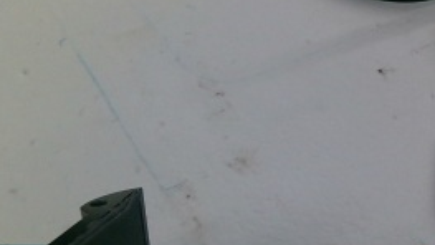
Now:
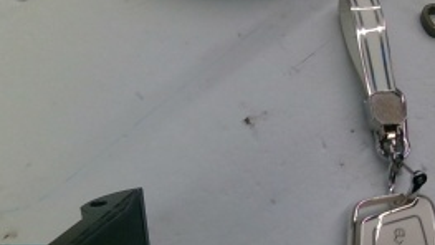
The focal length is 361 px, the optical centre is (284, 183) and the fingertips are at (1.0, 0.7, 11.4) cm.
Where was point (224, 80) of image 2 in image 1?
[365, 46]
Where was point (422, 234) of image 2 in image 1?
out of view
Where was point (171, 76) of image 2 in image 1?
[329, 36]
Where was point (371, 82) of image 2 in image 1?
out of view
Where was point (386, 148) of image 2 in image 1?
out of view
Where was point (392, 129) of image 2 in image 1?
out of view
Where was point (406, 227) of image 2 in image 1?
out of view
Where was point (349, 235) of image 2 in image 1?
out of view
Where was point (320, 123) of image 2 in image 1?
[431, 83]
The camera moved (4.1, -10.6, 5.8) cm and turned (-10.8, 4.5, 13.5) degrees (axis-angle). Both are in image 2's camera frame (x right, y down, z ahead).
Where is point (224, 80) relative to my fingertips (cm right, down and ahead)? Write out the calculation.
Same point in image 1: (365, 46)
Lens distortion: small
Without the rotation = (365, 46) rotated by (10.8, -4.5, -13.5) degrees = (297, -50)
Shift in y = -50 - 80 = -130 px
Pixels from centre = -50 - 183 = -233 px
Depth = (focal length * move down - pixels from centre * move ahead) / shift = (361 * (-10.6) - (-233) * 5.8) / (-130) = (-3826.6 - (-1351.4)) / (-130) = -2475.2 / (-130) = 19.0 cm
Right of the camera = (x - centre x) * depth / focal length = (224 - 284) * 19.0 / 361 = -3.2 cm
Down from the camera = (y - centre y) * depth / focal length = (80 - 183) * 19.0 / 361 = -5.4 cm
From the fingertips = (right, down, depth) - fingertips = (-3.2, -5.4, 19.0) - (1.0, 0.7, 11.4) = (-4.2, -6.1, 7.6) cm
If I closed now, would that point be between the fingertips? no
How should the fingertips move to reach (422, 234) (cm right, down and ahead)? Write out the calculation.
Same point in image 1: out of view, so can't triangulate
Depth ≈ 14.4 cm
Right of the camera = (x - centre x) * depth / focal length = (422 - 284) * 14.4 / 361 = 5.5 cm
Down from the camera = (y - centre y) * depth / focal length = (234 - 183) * 14.4 / 361 = 2.0 cm
From the fingertips = (right, down, depth) - fingertips = (5.5, 2.0, 14.4) - (1.0, 0.7, 11.4) = (4.5, 1.3, 3.0) cm
If I closed now, would that point be between the fingertips? no
